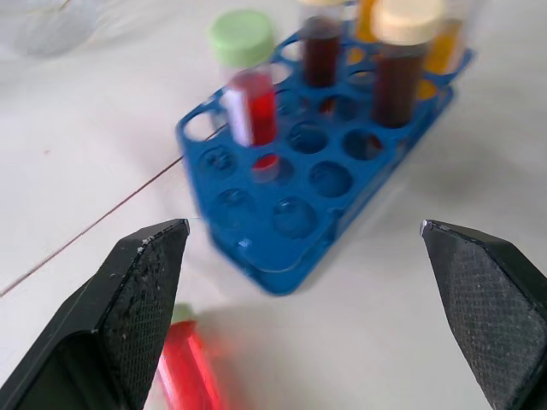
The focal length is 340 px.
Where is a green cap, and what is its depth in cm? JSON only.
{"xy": [242, 33], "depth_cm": 17.0}
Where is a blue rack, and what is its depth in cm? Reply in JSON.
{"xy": [276, 226], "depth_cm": 20.0}
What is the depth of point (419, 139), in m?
0.271
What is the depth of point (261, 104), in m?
0.200
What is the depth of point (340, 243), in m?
0.232
